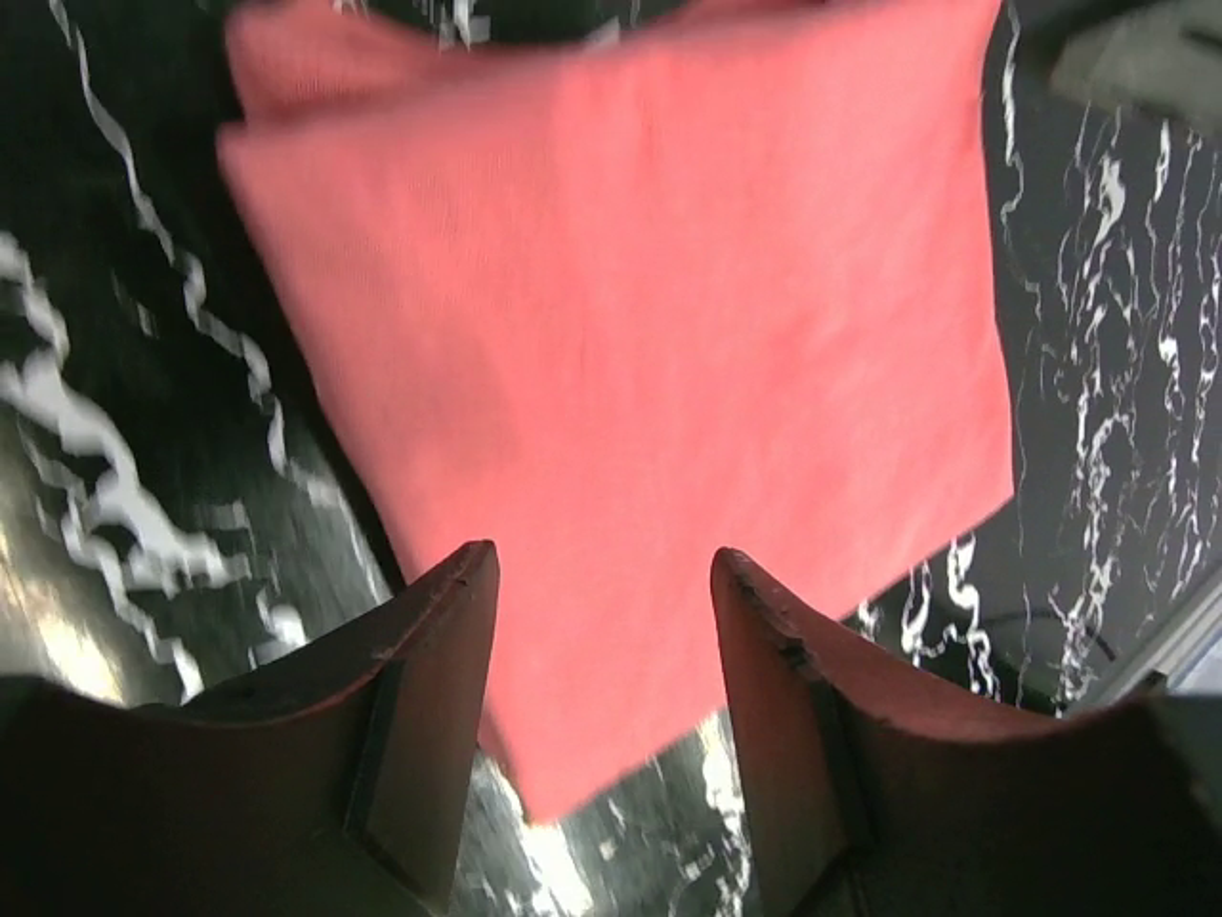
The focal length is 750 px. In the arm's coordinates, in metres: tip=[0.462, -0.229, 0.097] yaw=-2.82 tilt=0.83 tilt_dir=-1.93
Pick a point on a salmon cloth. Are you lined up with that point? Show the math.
Salmon cloth: pixel (638, 304)
Spot straight below the gripper: (490, 496)
Error right in the picture: about 0.045 m
Error up in the picture: about 0.047 m
Picture right, in the arm's axes = (cos(yaw), sin(yaw)) = (cos(-2.82), sin(-2.82)) = (-0.949, -0.316)
Picture up, in the arm's axes = (-sin(yaw), cos(yaw)) = (0.316, -0.949)
Move = error right * picture right + error up * picture up = 0.045 * (-0.949, -0.316) + 0.047 * (0.316, -0.949) = (-0.028, -0.059) m
Goal = tip + move = (0.462, -0.229) + (-0.028, -0.059) = (0.434, -0.288) m
Length of the move = sqrt((-0.028)^2 + (-0.059)^2) = 0.065 m
Lined up (within 0.02 m)? 0.065 >= 0.02, so no
